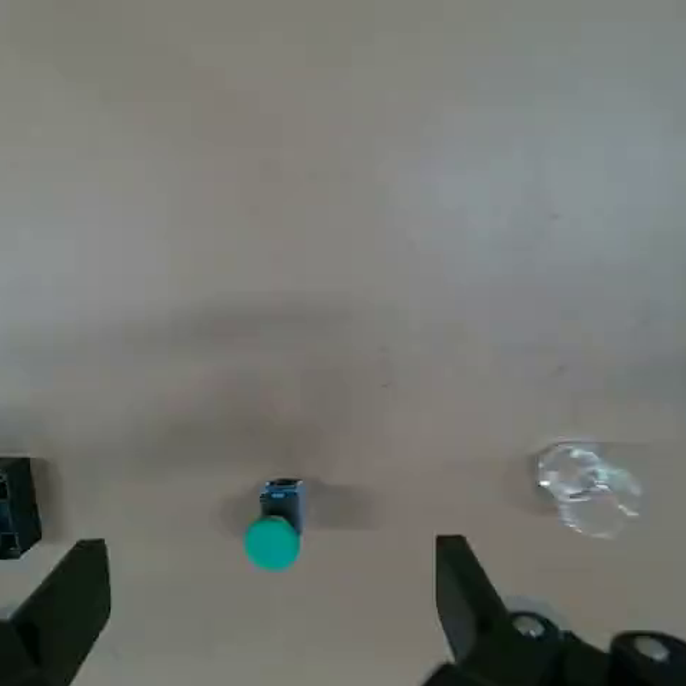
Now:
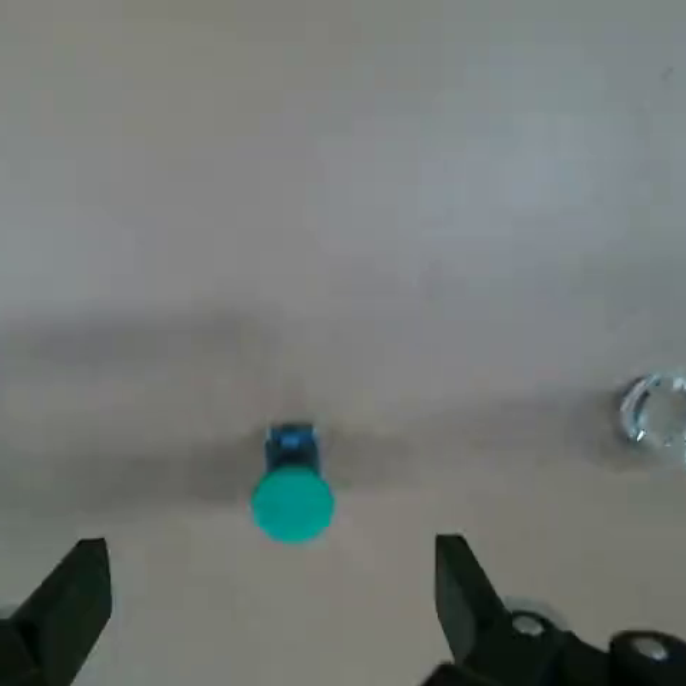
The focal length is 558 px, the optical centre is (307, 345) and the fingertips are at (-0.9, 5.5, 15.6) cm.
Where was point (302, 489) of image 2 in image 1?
[277, 535]
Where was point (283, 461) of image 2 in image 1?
[270, 512]
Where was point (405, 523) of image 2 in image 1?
[369, 560]
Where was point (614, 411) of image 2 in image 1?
[534, 469]
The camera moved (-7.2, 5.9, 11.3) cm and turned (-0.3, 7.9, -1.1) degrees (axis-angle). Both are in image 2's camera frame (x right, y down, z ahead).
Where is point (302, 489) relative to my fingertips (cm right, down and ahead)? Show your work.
Same point in image 1: (277, 535)
Lens distortion: small
Without the rotation = (277, 535) rotated by (0.3, -7.9, 1.1) degrees = (195, 534)
Parallax in x = 195 - 302 = -107 px
Pixels from centre = 195 - 307 = -112 px
Depth = (focal length · move right - pixels from centre · move ahead) / parallax = (558 · (-7.2) - (-112) · 11.3) / (-107) = (-4017.6 - (-1265.6)) / (-107) = -2752 / (-107) = 25.7 cm
Right of the camera = (x - centre x) · depth / focal length = (302 - 307) · 25.7 / 558 = -0.2 cm
Down from the camera = (y - centre y) · depth / focal length = (489 - 345) · 25.7 / 558 = 6.6 cm
From the fingertips = (right, down, depth) - fingertips = (-0.2, 6.6, 25.7) - (-0.9, 5.5, 15.6) = (0.7, 1.1, 10.1) cm
Between the fingers? no
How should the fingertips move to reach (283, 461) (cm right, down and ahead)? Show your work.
Same point in image 1: (270, 512)
Lens distortion: small
Without the rotation = (270, 512) rotated by (0.3, -7.9, 1.1) degrees = (188, 511)
Parallax in x = 188 - 283 = -95 px
Pixels from centre = 188 - 307 = -119 px
Depth = (focal length · move right - pixels from centre · move ahead) / parallax = (558 · (-7.2) - (-119) · 11.3) / (-95) = (-4017.6 - (-1344.7)) / (-95) = -2672.9 / (-95) = 28.1 cm
Right of the camera = (x - centre x) · depth / focal length = (283 - 307) · 28.1 / 558 = -1.2 cm
Down from the camera = (y - centre y) · depth / focal length = (461 - 345) · 28.1 / 558 = 5.8 cm
From the fingertips = (right, down, depth) - fingertips = (-1.2, 5.8, 28.1) - (-0.9, 5.5, 15.6) = (-0.3, 0.3, 12.5) cm
Between the fingers? no
